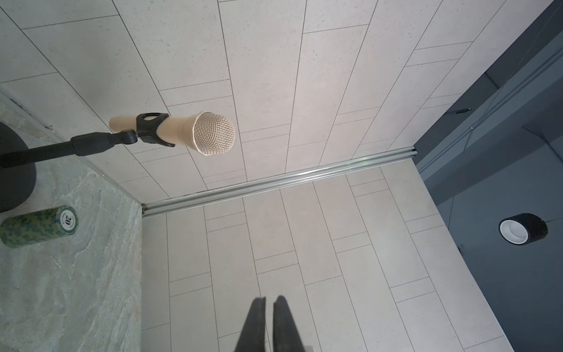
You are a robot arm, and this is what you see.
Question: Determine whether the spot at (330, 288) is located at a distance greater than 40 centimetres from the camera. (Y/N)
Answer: Y

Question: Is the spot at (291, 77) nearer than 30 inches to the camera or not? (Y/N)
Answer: Y

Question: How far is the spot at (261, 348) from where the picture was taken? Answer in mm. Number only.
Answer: 67

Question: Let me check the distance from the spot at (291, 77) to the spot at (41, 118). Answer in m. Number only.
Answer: 0.442

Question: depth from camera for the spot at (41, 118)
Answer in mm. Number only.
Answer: 369

